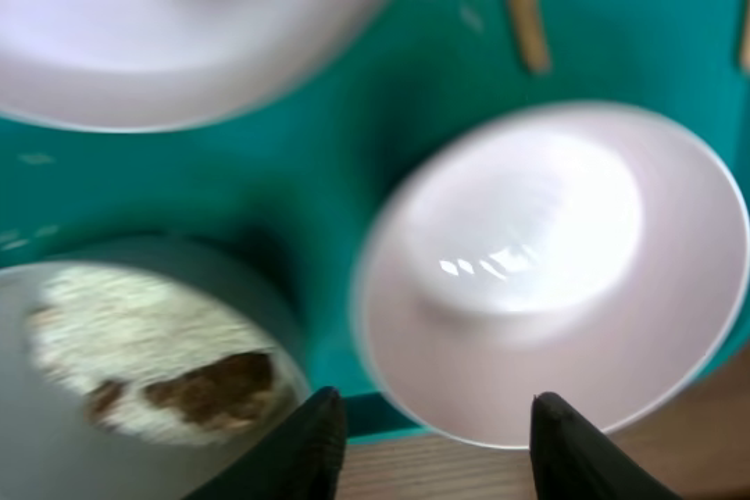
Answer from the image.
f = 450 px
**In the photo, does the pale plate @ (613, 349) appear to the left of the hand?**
no

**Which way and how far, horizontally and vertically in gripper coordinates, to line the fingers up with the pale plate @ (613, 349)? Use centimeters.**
Go 6.5 centimetres to the right and 3.3 centimetres down.

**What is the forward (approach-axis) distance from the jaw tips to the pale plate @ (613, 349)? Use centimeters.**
6.3 centimetres from the fingertips.

